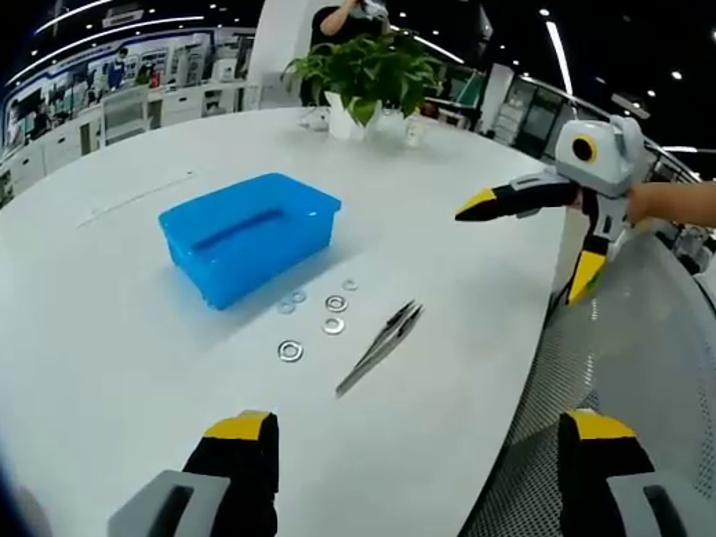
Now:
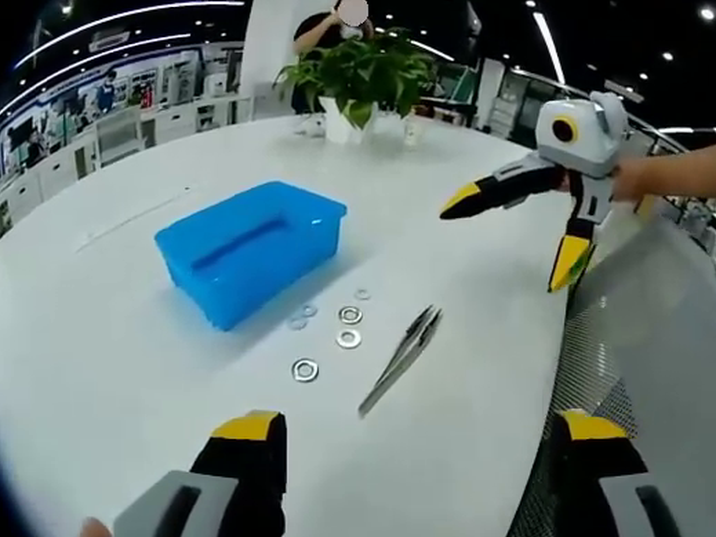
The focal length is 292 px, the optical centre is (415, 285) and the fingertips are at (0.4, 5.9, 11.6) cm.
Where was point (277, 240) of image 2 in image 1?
[274, 229]
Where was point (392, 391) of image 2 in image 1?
[369, 375]
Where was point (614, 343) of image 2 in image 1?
[601, 352]
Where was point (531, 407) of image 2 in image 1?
[505, 408]
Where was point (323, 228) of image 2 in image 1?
[318, 220]
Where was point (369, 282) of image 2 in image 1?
[357, 274]
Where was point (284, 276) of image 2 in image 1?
[278, 264]
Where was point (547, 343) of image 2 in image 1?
[526, 347]
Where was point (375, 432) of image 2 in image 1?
[351, 413]
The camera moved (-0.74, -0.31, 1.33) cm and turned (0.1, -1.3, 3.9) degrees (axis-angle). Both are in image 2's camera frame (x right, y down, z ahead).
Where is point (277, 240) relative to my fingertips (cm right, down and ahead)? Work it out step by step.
In image 1: (274, 229)
Lens distortion: too large to triangulate
Depth ≈ 29.8 cm
Right of the camera ≈ -15.4 cm
Down from the camera ≈ -5.0 cm
From the fingertips = (right, down, depth) − fingertips = (-15.4, -5.0, 29.8) − (0.4, 5.9, 11.6) = (-15.8, -10.9, 18.2) cm
Would the fingertips close on that exact spot? no
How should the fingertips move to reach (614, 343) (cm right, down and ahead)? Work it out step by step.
In image 1: (601, 352)
Lens distortion: too large to triangulate
Depth ≈ 25.1 cm
Right of the camera ≈ 21.0 cm
Down from the camera ≈ 6.0 cm
From the fingertips = (right, down, depth) − fingertips = (21.0, 6.0, 25.1) − (0.4, 5.9, 11.6) = (20.6, 0.1, 13.5) cm
Would the fingertips close on that exact spot? no
